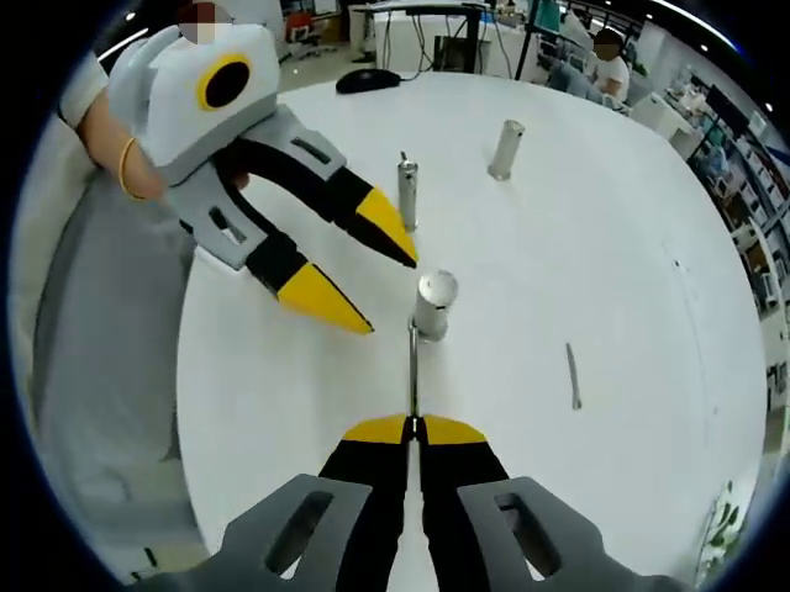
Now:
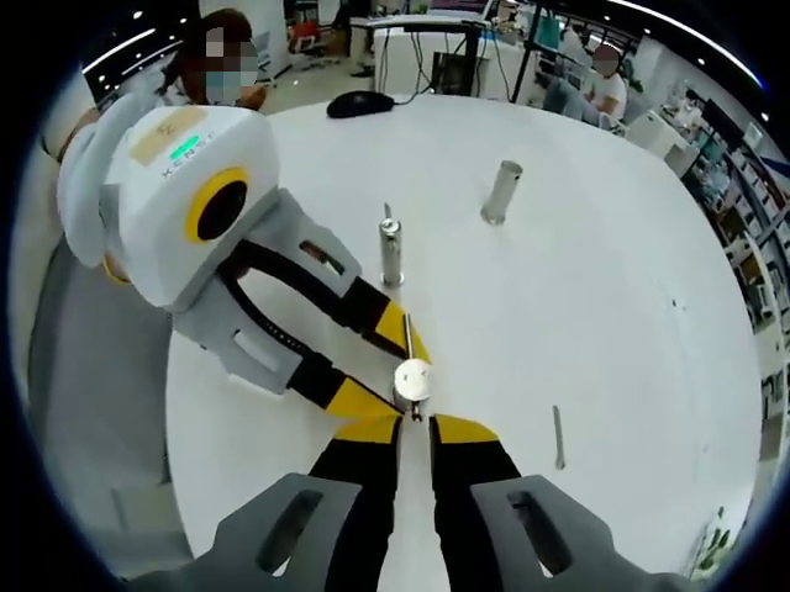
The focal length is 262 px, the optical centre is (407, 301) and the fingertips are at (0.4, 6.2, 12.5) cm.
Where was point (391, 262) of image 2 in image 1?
[408, 201]
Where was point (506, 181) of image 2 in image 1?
[509, 138]
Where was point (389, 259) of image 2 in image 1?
[405, 198]
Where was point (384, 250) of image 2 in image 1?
[401, 188]
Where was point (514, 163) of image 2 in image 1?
[516, 122]
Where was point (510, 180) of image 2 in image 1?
[513, 137]
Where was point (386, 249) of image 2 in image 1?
[403, 187]
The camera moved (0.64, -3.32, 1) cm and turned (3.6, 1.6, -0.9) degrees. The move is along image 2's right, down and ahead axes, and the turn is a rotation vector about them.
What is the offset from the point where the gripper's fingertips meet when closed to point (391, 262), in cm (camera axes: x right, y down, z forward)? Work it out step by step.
Same point in image 1: (408, 201)
Lens distortion: too large to triangulate
Estimated depth ≈ 17.5 cm
Right of the camera = (x - centre x) · depth / focal length = (391 - 407) · 17.5 / 262 = -1.1 cm
Down from the camera = (y - centre y) · depth / focal length = (262 - 301) · 17.5 / 262 = -2.6 cm
From the fingertips = (right, down, depth) - fingertips = (-1.1, -2.6, 17.5) - (0.4, 6.2, 12.5) = (-1.5, -8.8, 5.0) cm
Between the fingers? no
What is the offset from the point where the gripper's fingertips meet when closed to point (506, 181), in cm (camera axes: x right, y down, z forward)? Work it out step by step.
Same point in image 1: (509, 138)
Lens distortion: too large to triangulate
Estimated depth ≈ 19.2 cm
Right of the camera ≈ 8.3 cm
Down from the camera ≈ -10.1 cm
From the fingertips = (right, down, depth) - fingertips = (8.3, -10.1, 19.2) - (0.4, 6.2, 12.5) = (7.9, -16.3, 6.7) cm
Between the fingers? no
